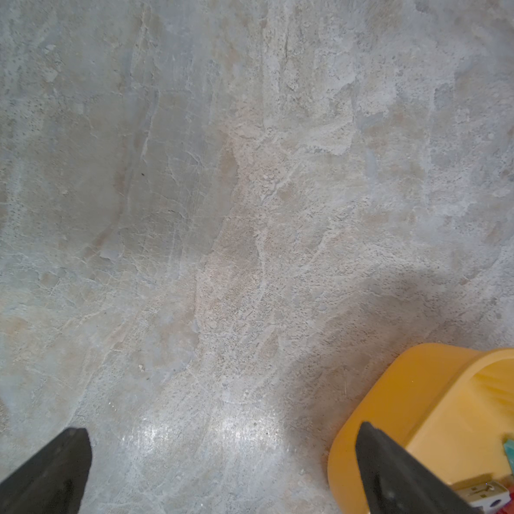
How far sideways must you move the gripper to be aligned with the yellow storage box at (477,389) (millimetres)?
202 right
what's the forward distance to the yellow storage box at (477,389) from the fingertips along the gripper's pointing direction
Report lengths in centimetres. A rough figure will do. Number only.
11
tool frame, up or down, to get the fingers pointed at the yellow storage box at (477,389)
down
